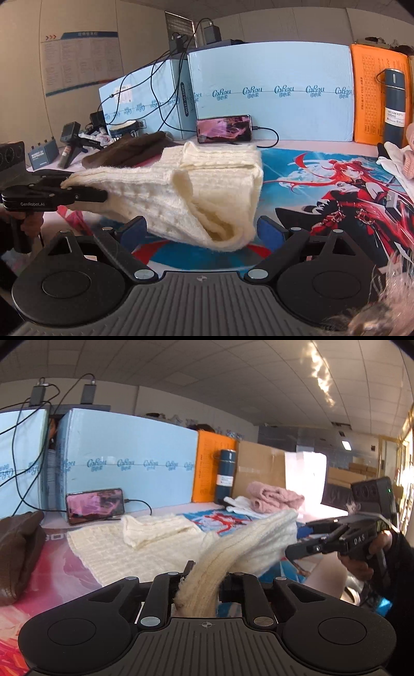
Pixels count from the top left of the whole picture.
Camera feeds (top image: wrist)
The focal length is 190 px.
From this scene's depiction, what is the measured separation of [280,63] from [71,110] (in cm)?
222.9

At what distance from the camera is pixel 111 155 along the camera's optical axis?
1.440 feet

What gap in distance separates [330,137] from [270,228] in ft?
1.622

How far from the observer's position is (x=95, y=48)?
73.47 inches

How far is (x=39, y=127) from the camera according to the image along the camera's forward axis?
1.474 metres

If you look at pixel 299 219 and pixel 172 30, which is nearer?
pixel 299 219

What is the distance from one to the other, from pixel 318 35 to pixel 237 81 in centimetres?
392.3

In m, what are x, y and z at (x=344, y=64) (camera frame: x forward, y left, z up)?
(0.348, -0.391, 0.293)

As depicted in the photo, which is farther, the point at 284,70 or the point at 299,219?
the point at 284,70

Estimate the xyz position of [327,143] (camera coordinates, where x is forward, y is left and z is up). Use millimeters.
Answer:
(447, -352, 82)

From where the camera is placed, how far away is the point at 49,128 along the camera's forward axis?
158.4 centimetres

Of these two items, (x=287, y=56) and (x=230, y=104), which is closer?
(x=287, y=56)

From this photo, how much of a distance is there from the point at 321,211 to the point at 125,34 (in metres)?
3.167

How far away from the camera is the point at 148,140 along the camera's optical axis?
50.5 centimetres

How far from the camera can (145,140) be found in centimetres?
49.9

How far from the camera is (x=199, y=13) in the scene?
310.4 cm

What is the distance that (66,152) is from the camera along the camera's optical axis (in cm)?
58.7
